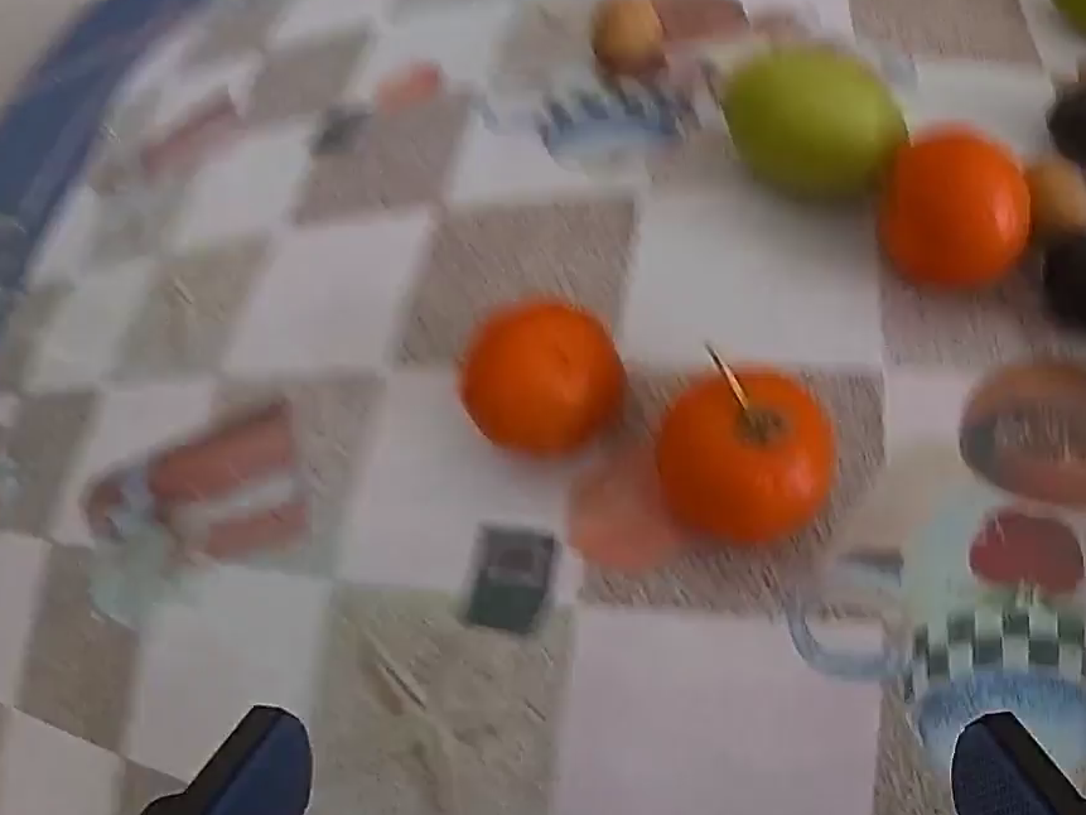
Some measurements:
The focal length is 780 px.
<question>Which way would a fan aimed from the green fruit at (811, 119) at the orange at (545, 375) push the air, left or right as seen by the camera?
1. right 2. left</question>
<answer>2</answer>
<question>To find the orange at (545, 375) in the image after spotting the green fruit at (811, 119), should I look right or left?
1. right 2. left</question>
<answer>2</answer>
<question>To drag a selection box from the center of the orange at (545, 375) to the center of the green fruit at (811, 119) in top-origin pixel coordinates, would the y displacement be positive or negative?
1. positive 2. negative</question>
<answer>2</answer>
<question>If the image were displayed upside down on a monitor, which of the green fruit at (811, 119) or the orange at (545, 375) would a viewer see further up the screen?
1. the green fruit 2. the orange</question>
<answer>2</answer>
